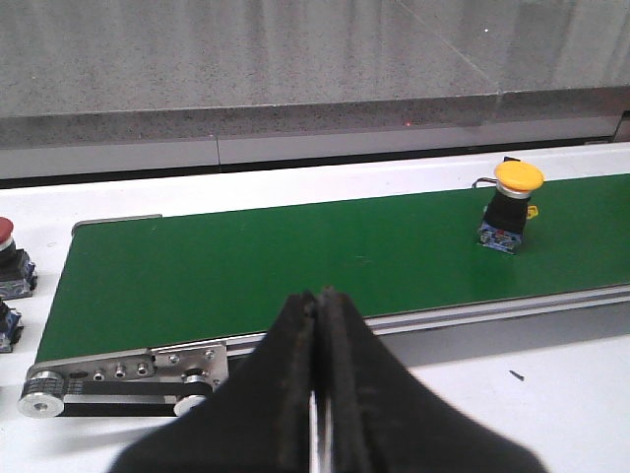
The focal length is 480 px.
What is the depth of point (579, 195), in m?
0.495
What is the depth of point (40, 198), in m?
0.582
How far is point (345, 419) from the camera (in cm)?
7.0
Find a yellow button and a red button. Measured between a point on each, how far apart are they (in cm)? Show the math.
Yellow button: at (522, 176), depth: about 40.5 cm
Red button: at (5, 224), depth: about 43.1 cm
Gap in the image plane: about 44.9 cm
Depth gap = 43.1 - 40.5 = 2.6 cm
Total distance = sqrt(gap in the image plane^2 + depth gap^2) = sqrt(44.9^2 + 2.6^2) = 45.0 cm
